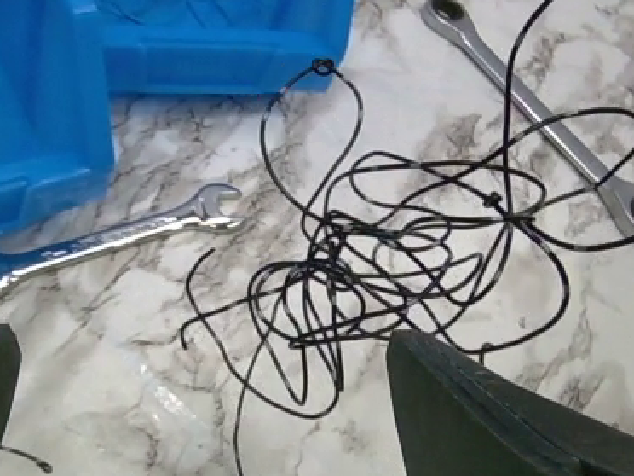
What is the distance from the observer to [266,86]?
37.9 centimetres

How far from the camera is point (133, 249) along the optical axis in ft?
1.074

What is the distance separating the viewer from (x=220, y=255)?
1.127 feet

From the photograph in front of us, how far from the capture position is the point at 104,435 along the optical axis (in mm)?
276

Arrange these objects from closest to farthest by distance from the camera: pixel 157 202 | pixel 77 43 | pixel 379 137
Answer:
pixel 77 43 → pixel 157 202 → pixel 379 137

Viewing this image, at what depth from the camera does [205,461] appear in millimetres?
286

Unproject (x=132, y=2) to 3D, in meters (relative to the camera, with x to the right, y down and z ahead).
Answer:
(-0.115, -0.146, 0.409)

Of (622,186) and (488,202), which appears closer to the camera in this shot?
(488,202)

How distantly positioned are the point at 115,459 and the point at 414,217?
22.0 cm

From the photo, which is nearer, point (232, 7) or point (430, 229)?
point (430, 229)

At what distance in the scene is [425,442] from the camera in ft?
0.411

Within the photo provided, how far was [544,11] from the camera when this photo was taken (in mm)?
568

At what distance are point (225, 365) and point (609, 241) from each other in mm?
272

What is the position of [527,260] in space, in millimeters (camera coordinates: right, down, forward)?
(124, 14, 415)

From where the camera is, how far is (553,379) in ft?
1.232

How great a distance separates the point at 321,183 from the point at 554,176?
170 millimetres

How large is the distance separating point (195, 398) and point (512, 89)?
12.73 inches

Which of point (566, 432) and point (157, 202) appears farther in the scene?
point (157, 202)

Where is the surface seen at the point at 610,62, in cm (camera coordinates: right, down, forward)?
(22.9, -13.7, 55.9)

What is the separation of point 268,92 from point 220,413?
0.609 ft

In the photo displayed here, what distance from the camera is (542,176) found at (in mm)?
461

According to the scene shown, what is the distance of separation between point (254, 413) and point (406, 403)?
0.180 meters

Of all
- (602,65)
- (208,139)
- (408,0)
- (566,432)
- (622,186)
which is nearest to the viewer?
(566,432)
